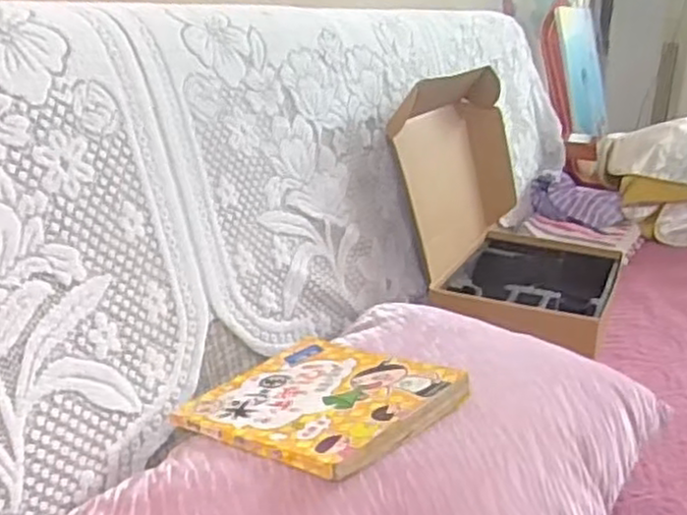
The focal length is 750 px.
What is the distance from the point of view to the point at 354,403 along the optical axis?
64.6cm

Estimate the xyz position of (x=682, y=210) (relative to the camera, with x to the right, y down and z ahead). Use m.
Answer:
(0.802, -0.111, 1.741)

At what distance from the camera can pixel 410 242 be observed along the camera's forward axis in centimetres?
115.1

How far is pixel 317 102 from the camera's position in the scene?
973mm

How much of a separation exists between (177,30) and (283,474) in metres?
0.469

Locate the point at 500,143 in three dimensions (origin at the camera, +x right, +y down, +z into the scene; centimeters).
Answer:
(31.0, -22.4, 146.3)

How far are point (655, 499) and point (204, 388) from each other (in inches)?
19.41

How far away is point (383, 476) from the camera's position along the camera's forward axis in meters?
0.556

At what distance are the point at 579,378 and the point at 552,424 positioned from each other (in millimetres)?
113

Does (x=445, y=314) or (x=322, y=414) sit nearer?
(x=322, y=414)

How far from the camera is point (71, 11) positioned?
2.241ft

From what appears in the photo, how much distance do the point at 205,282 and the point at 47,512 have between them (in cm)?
25.8

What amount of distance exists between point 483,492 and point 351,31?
0.759m

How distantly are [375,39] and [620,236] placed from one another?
806 mm

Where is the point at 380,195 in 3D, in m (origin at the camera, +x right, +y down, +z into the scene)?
(0.055, -0.092, 1.105)

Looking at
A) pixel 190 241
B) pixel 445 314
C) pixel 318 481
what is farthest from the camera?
pixel 445 314

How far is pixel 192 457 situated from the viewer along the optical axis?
61.1 centimetres

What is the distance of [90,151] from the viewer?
65.1cm

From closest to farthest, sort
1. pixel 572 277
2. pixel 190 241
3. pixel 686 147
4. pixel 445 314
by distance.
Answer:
pixel 190 241, pixel 445 314, pixel 572 277, pixel 686 147

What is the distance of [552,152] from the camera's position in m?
1.837

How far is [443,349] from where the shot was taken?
0.775 m

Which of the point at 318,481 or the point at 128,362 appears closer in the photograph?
the point at 318,481

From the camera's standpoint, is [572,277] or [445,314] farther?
[572,277]
